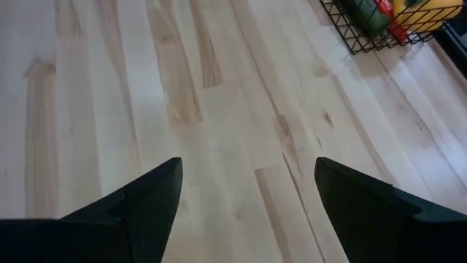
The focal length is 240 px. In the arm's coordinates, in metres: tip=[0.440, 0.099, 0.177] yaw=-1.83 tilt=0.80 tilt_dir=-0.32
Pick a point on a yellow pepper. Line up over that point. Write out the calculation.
Yellow pepper: pixel (416, 17)
Spot straight below the gripper: (230, 212)
Error right in the image: about 0.289 m
Error up in the image: about 0.287 m
Image right, in the arm's axes = (cos(yaw), sin(yaw)) = (cos(-1.83), sin(-1.83)) = (-0.256, -0.967)
Image up, in the arm's axes = (-sin(yaw), cos(yaw)) = (0.967, -0.256)
Move = error right * image right + error up * image up = 0.289 * (-0.256, -0.967) + 0.287 * (0.967, -0.256) = (0.204, -0.353) m
Target = tip + move = (0.440, 0.099) + (0.204, -0.353) = (0.644, -0.254) m
Distance to move = sqrt(0.204^2 + (-0.353)^2) = 0.408 m
Already lined up (within 0.02 m)? 0.408 >= 0.02, so no
